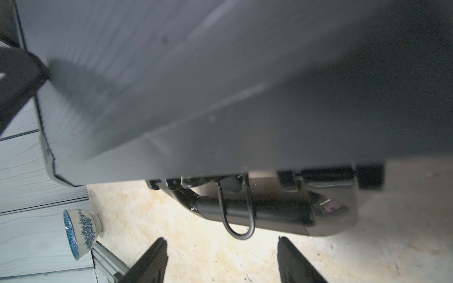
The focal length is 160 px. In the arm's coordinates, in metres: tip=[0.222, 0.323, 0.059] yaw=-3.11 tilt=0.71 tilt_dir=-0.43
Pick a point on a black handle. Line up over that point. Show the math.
Black handle: pixel (251, 212)
Where the gripper would land: (243, 220)
Gap right in the image ≈ 0.007 m
Gap up in the image ≈ 0.009 m
Image right, in the arm's axes = (cos(yaw), sin(yaw)) = (cos(-3.11), sin(-3.11)) = (-1.000, -0.032)
Image up, in the arm's axes = (-sin(yaw), cos(yaw)) = (0.032, -1.000)
Move = gap right × image right + gap up × image up = 0.007 × (-1.000, -0.032) + 0.009 × (0.032, -1.000) = (-0.007, -0.009) m
New position = tip + move = (0.222, 0.323) + (-0.007, -0.009) = (0.215, 0.314) m
Length of the move = √((-0.007)² + (-0.009)²) = 0.011 m
Lined up already (within 0.02 m)? 0.011 < 0.02, so yes
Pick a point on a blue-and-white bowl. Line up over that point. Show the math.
Blue-and-white bowl: pixel (82, 230)
Where the gripper would land: (243, 220)
Gap right in the image ≈ -0.399 m
Gap up in the image ≈ -0.171 m
Image right, in the arm's axes = (cos(yaw), sin(yaw)) = (cos(-3.11), sin(-3.11)) = (-1.000, -0.032)
Image up, in the arm's axes = (-sin(yaw), cos(yaw)) = (0.032, -1.000)
Move = gap right × image right + gap up × image up = -0.399 × (-1.000, -0.032) + (-0.171) × (0.032, -1.000) = (0.394, 0.184) m
New position = tip + move = (0.222, 0.323) + (0.394, 0.184) = (0.616, 0.507) m
Length of the move = √(0.394² + 0.184²) = 0.435 m
Lined up already (within 0.02 m)? 0.435 ≥ 0.02, so no
